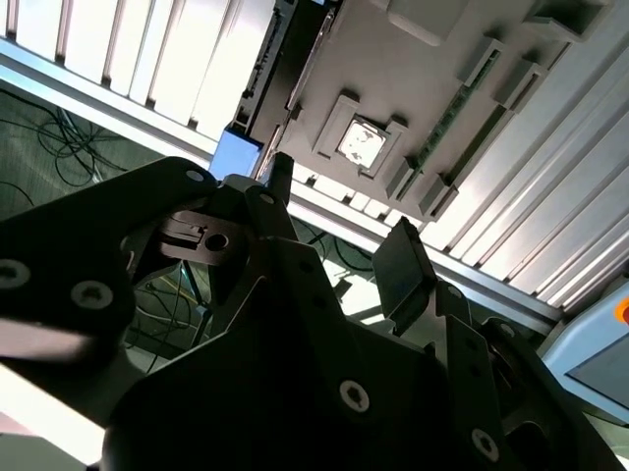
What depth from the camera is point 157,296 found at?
1.581m

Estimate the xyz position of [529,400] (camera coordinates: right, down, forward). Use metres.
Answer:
(0.056, 0.043, 0.100)

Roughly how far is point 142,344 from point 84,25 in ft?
5.391

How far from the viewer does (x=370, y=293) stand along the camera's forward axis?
1538 millimetres

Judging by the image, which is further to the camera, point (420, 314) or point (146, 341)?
point (146, 341)

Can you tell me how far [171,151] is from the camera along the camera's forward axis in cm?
36.3

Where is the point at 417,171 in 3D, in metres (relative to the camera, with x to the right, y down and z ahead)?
(0.087, -0.052, 0.325)

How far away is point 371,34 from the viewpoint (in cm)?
29.6

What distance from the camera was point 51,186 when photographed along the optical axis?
4.368 ft

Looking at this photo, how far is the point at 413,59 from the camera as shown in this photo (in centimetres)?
30.3

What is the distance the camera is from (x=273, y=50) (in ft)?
0.562

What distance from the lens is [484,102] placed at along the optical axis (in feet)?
1.039

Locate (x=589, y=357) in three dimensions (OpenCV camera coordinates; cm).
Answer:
(30.5, 13.8, 42.6)

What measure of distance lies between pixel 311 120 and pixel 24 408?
0.302 metres

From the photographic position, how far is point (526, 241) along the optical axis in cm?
39.4

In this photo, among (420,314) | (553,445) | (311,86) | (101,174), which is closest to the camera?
(553,445)

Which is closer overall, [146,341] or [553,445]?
[553,445]

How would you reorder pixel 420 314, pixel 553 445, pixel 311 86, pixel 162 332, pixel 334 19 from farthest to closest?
pixel 162 332 → pixel 311 86 → pixel 334 19 → pixel 420 314 → pixel 553 445

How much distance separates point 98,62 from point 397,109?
0.256m

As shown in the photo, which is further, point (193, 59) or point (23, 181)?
point (23, 181)

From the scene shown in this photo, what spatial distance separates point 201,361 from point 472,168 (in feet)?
1.096

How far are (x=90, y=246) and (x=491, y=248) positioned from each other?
0.401 metres

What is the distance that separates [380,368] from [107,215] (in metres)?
0.066
